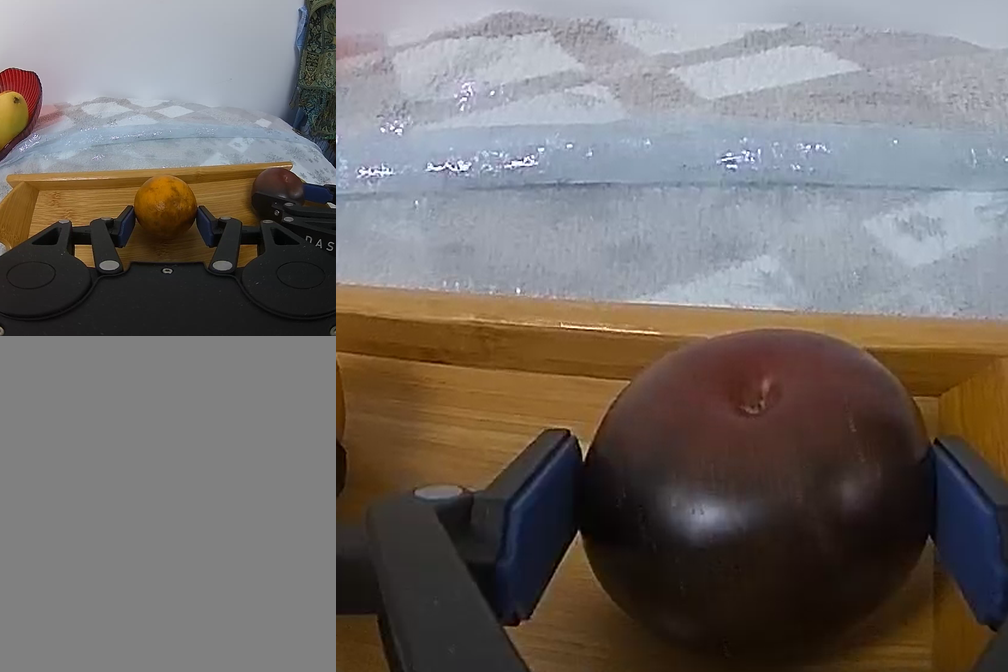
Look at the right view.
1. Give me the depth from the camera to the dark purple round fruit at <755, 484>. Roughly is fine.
Roughly 12 centimetres.
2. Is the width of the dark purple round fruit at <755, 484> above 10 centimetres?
No
